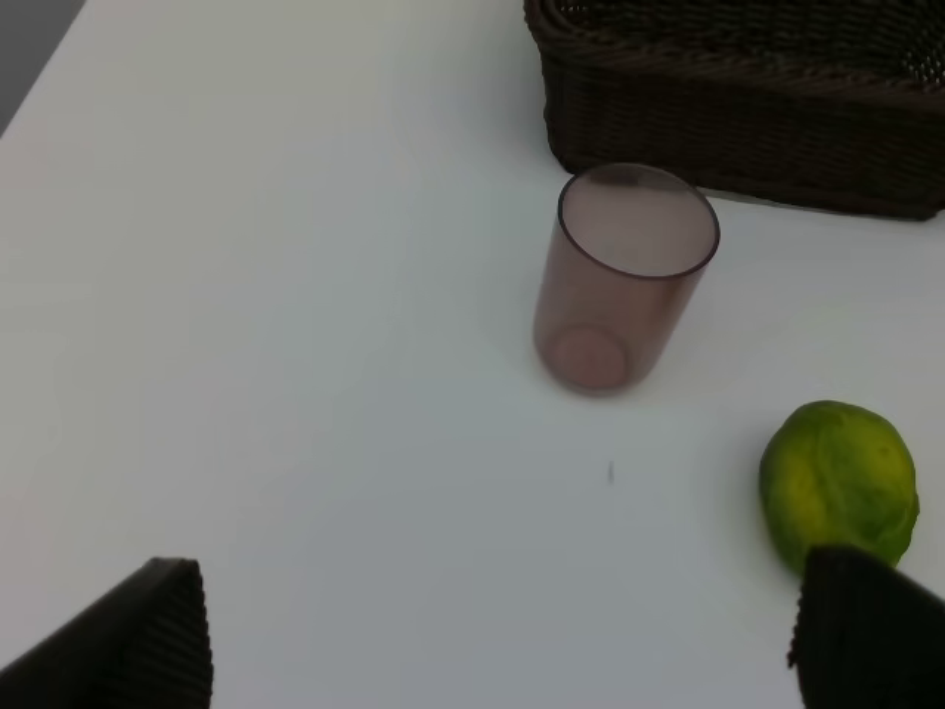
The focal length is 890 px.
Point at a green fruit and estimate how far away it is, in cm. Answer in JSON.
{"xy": [837, 471], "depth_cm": 36.2}
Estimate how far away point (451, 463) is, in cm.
40.5
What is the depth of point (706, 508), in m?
0.405
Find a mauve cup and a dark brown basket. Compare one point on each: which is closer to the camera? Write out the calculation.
Mauve cup: at (635, 240), depth: about 40.6 cm
Dark brown basket: at (802, 102), depth: about 45.8 cm
Depths: 40.6 < 45.8
Closer to the camera: mauve cup
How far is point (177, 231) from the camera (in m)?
0.469
